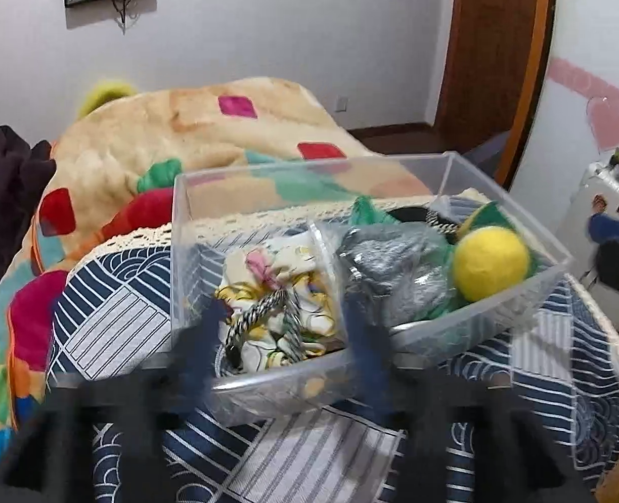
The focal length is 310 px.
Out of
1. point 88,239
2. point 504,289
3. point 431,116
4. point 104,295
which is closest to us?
point 504,289

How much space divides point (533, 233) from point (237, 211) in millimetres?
235

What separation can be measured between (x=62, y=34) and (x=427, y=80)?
88.31 inches

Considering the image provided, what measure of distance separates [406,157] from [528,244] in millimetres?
129

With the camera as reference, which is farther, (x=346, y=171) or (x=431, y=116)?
(x=431, y=116)

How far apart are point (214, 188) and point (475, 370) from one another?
22.9 centimetres

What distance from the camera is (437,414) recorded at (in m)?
0.058

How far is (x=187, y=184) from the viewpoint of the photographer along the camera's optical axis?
0.664 ft

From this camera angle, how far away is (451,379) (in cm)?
7.1

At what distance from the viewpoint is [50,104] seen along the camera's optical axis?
2.889ft

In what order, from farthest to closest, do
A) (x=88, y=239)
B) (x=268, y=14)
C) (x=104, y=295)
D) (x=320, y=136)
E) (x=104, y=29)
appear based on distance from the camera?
(x=268, y=14) > (x=104, y=29) > (x=320, y=136) > (x=88, y=239) > (x=104, y=295)

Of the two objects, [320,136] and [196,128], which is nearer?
[196,128]

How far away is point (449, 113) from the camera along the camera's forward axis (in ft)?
6.308

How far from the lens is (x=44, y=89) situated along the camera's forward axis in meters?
0.818

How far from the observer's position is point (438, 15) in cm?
155.4

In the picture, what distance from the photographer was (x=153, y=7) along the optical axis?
869mm

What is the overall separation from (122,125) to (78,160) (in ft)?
0.410

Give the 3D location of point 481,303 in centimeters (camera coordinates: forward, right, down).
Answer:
(13.5, 8.4, 2.7)

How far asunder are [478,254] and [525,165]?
1.294 meters

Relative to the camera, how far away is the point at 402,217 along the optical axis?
0.239 metres

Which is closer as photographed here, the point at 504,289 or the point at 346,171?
the point at 504,289

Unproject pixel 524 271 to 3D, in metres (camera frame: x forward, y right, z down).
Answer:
(0.147, 0.123, 0.014)

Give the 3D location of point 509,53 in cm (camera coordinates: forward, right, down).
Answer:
(130.4, 124.8, -114.0)
